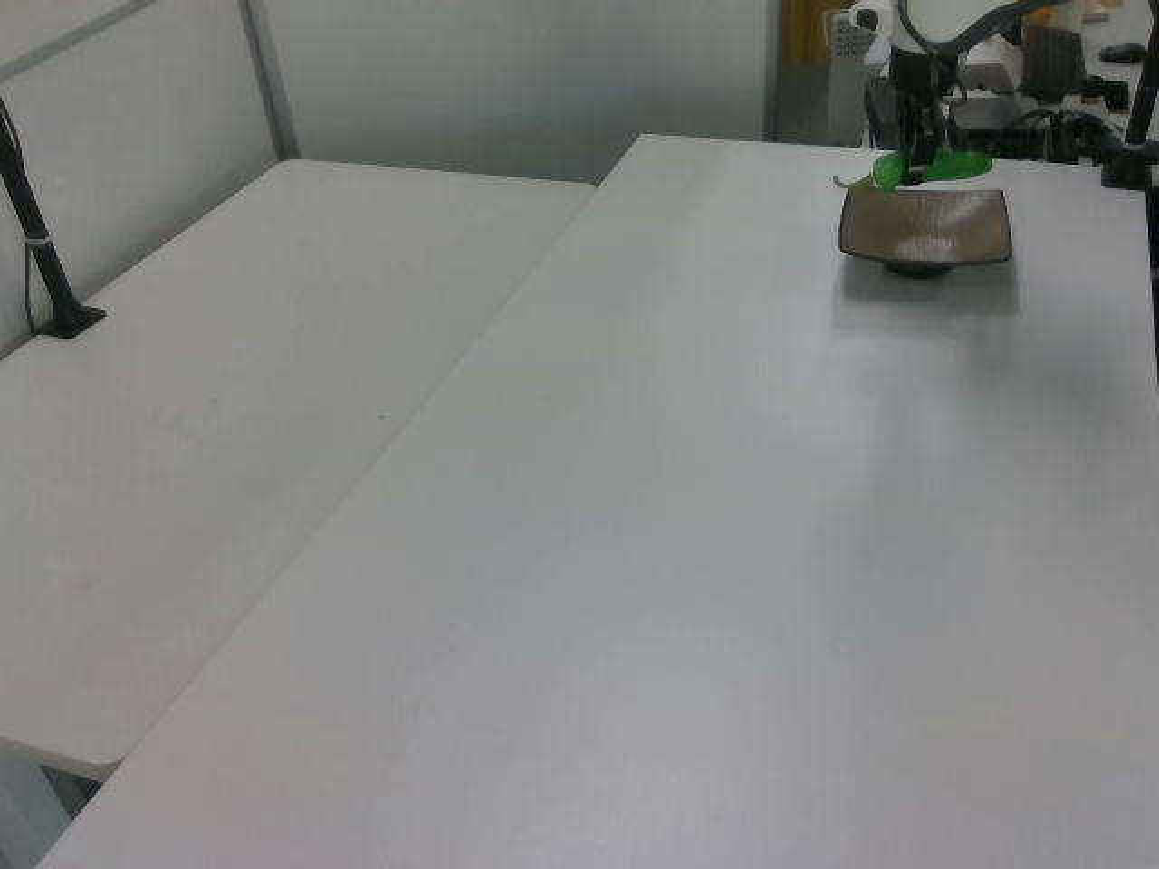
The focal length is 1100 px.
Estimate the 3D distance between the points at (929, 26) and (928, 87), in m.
0.182
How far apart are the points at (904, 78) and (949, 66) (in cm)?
5.0
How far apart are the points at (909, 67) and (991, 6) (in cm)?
21.2
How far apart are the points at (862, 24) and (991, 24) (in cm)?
24.2
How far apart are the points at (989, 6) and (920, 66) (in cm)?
20.2
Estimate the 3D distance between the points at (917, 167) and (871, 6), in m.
0.201
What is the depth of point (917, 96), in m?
1.269
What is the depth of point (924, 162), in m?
1.316
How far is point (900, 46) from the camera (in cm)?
123.5
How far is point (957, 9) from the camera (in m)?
1.059
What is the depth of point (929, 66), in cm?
125.1
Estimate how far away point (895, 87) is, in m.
1.282
